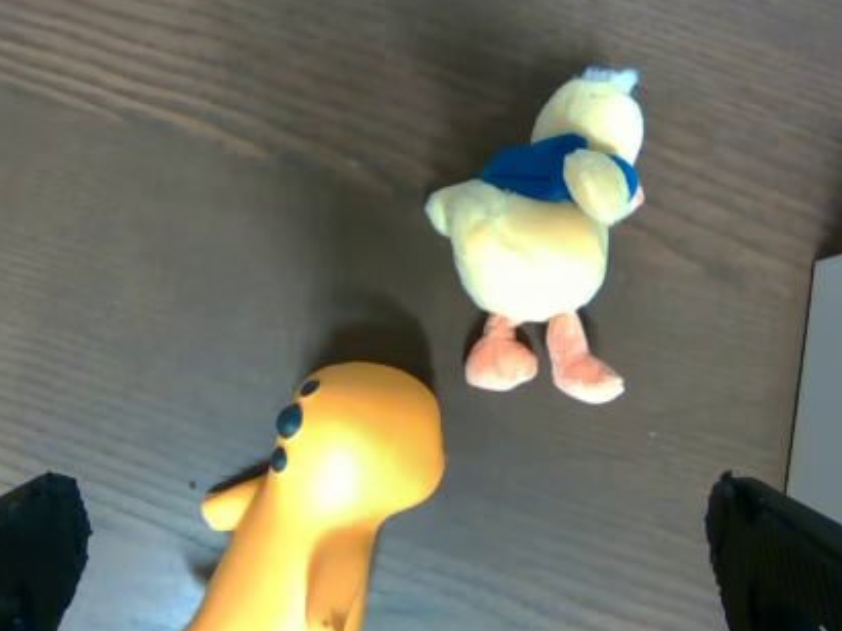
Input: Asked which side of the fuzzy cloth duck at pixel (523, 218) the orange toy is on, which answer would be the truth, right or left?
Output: left
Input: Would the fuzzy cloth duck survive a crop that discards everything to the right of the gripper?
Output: no
